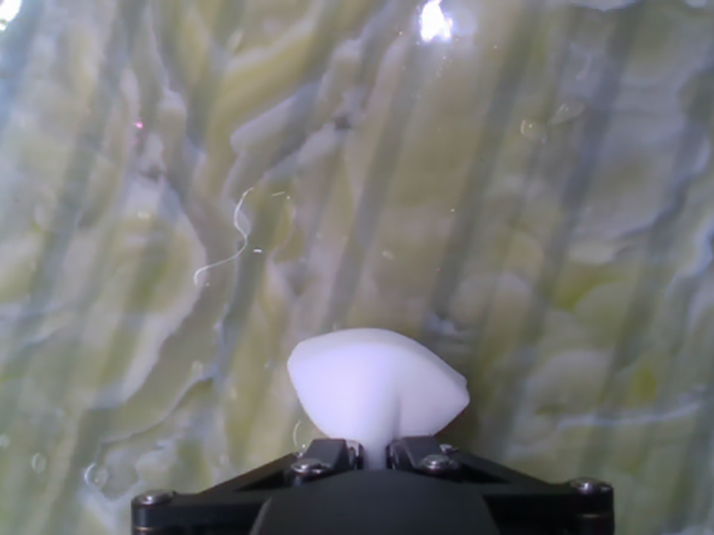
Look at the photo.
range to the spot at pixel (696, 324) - 10.9 inches.
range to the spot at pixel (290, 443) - 11.1 inches.
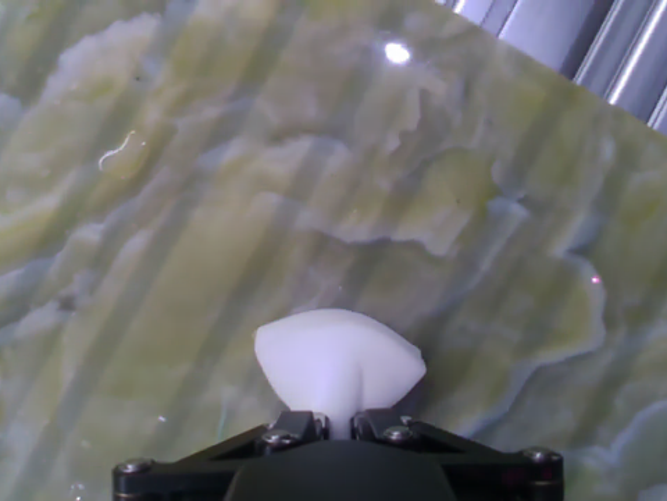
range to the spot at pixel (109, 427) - 11.0 inches.
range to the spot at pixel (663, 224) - 10.9 inches.
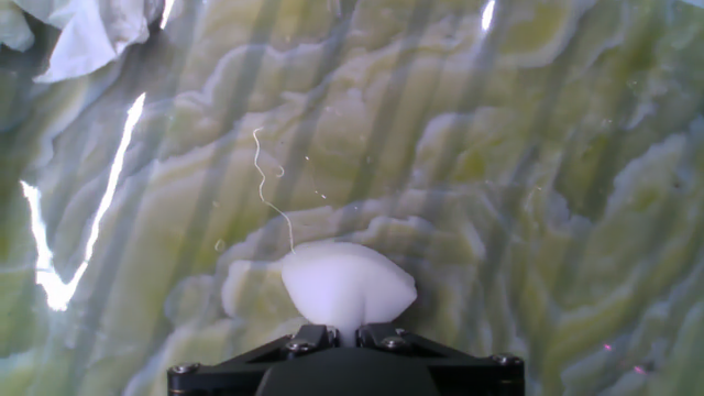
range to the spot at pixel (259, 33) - 10.9 inches.
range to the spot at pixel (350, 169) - 10.8 inches.
